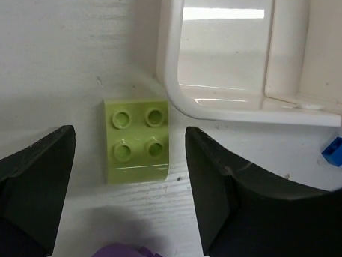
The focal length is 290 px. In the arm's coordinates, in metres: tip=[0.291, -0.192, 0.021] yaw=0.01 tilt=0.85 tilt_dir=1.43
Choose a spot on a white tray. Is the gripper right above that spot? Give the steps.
White tray: at (167, 29)
Going straight down, the gripper lands at: (134, 132)
Offset right in the image: about 0.008 m
Offset up in the image: about 0.045 m
Image right, in the arm's axes = (cos(yaw), sin(yaw)) = (cos(0.01), sin(0.01)) = (1.000, 0.010)
Image up, in the arm's axes = (-sin(yaw), cos(yaw)) = (-0.010, 1.000)
Move = offset right * image right + offset up * image up = 0.008 * (1.000, 0.010) + 0.045 * (-0.010, 1.000) = (0.008, 0.045) m
Target = tip + move = (0.291, -0.192) + (0.008, 0.045) = (0.299, -0.147) m
Length of the move = sqrt(0.008^2 + 0.045^2) = 0.046 m
Lined up (within 0.02 m)? 0.046 >= 0.02, so no
